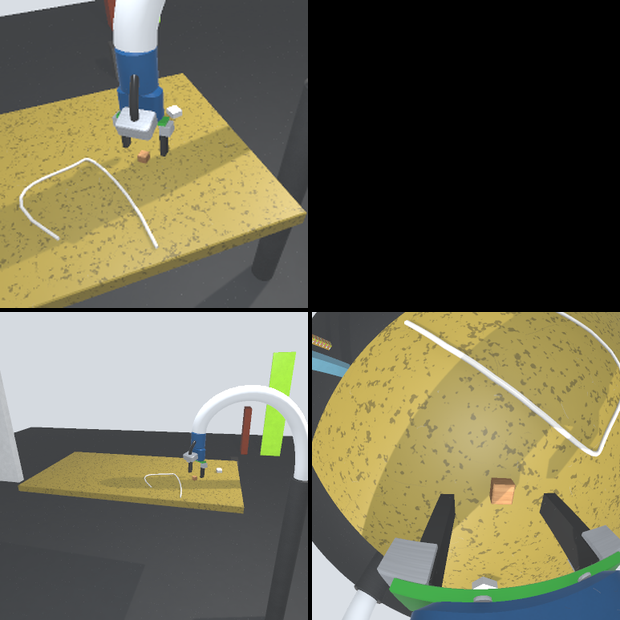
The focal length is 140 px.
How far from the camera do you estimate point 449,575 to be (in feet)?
0.539

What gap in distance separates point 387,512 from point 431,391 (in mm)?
133

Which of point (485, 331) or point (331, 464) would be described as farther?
point (331, 464)

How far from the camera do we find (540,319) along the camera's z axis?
0.253 ft

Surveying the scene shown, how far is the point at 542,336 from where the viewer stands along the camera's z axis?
8.4 centimetres

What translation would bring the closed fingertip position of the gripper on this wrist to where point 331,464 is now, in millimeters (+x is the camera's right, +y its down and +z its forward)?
(-205, -30, 29)

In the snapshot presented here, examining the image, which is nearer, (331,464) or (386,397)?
(386,397)

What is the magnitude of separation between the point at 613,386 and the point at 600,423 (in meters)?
0.063

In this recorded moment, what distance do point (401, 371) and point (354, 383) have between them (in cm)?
6.4

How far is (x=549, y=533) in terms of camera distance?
0.137 meters

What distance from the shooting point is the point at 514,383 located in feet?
0.332

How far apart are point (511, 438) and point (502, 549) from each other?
0.124 metres

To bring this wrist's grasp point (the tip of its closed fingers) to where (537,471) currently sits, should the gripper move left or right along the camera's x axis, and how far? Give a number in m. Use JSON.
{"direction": "right", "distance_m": 0.040}

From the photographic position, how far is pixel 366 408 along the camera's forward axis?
0.368ft

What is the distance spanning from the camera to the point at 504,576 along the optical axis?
0.161m

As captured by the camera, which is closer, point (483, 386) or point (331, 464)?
point (483, 386)

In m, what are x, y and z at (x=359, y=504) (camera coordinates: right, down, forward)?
(-0.133, 0.047, 0.141)

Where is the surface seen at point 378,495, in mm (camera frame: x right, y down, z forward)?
(-96, 32, 135)

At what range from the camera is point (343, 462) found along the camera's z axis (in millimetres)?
128

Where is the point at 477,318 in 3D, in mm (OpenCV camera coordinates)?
(8, -140, 84)

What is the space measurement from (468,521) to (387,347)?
7.72 inches

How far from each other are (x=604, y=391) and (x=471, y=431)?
161 mm

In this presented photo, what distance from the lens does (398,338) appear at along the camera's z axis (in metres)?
0.092

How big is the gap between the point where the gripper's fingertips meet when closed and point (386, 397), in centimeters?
13.6
